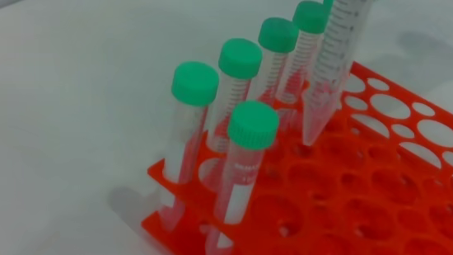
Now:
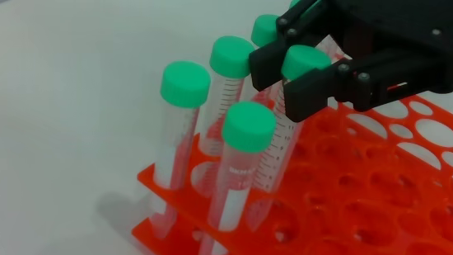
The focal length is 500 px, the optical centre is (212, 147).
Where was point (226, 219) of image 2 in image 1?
[232, 213]
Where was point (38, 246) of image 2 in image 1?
[52, 236]
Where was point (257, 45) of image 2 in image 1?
[264, 47]
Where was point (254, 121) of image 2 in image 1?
[260, 120]
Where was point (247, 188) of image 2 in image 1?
[252, 183]
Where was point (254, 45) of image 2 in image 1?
[261, 47]
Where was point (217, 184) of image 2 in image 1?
[223, 179]
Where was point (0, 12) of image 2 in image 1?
[16, 12]
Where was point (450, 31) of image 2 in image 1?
moved
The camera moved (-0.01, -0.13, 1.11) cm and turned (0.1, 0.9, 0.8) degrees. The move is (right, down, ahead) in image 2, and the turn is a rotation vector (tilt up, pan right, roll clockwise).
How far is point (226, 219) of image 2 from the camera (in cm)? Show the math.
Same point in image 1: (232, 213)
Lens distortion: small
Corrected for the turn = (232, 213) rotated by (-0.1, -0.9, -0.8) degrees = (225, 214)
Disparity in y = 214 - 219 = -5 px, too small to triangulate
Depth ~ 22.4 cm
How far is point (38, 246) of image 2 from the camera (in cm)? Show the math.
Same point in image 1: (52, 236)
Lens distortion: small
Corrected for the turn = (52, 236) rotated by (-0.1, -0.9, -0.8) degrees = (45, 240)
Disparity in x = 45 - 38 = 7 px, too small to triangulate
Depth ~ 26.2 cm
